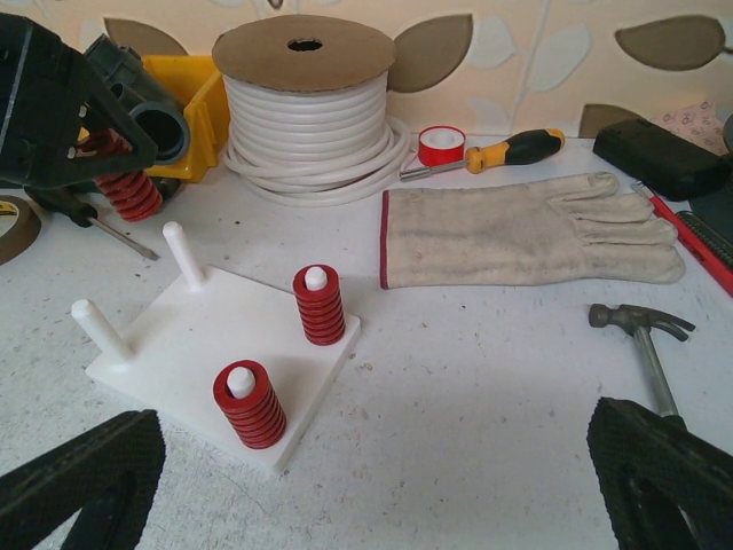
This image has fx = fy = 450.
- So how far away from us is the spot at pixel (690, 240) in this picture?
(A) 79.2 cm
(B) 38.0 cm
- B
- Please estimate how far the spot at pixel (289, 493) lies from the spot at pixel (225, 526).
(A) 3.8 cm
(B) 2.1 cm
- A
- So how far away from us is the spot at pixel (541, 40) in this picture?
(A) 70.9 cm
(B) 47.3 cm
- B
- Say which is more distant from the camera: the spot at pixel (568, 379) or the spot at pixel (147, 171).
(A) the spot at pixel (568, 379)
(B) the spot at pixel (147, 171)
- B
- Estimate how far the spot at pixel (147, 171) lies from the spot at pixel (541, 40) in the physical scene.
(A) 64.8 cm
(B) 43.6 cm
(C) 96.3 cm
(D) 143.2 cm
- B
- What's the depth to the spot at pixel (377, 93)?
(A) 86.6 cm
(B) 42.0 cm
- B
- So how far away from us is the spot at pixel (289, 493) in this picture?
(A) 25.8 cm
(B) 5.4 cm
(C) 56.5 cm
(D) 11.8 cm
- A
